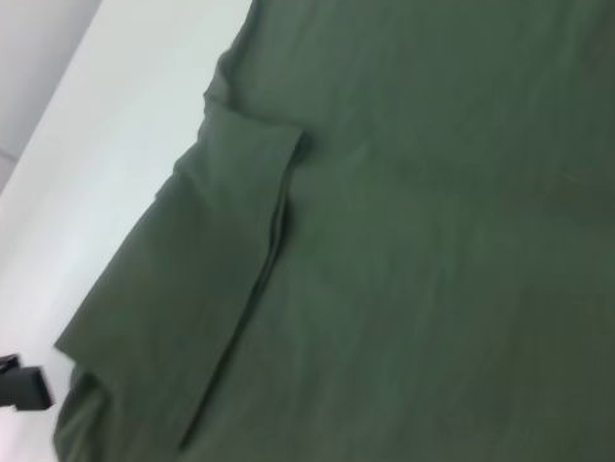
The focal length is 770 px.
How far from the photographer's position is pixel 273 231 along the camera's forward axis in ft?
1.39

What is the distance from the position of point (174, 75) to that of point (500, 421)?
1.344 ft

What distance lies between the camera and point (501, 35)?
37.3 centimetres

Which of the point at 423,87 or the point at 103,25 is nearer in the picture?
the point at 423,87

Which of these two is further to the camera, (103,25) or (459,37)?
(103,25)

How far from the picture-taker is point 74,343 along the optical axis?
0.50 m

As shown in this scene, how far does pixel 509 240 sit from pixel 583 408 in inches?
3.05

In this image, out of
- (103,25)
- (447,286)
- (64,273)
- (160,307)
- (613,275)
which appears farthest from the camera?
(103,25)

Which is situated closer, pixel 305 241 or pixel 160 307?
pixel 305 241

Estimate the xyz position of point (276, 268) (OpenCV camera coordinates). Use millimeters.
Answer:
(-17, 20, 414)

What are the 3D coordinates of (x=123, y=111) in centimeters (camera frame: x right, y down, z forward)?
(-14.9, -9.7, 64.1)

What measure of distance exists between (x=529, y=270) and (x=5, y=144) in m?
0.63

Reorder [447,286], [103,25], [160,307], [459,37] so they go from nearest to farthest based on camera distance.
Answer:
[447,286] → [459,37] → [160,307] → [103,25]

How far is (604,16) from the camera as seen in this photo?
1.092 feet

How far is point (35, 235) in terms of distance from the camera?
653 mm

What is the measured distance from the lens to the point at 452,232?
338 millimetres

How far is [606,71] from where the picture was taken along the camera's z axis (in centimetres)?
31.9

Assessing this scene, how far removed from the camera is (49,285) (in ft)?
1.97

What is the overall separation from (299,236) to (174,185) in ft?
0.39

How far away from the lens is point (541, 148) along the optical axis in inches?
12.82

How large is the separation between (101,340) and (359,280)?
0.20m

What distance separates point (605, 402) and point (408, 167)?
15.3 cm

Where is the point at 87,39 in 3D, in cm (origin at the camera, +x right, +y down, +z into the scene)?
(-20.9, -18.3, 75.9)
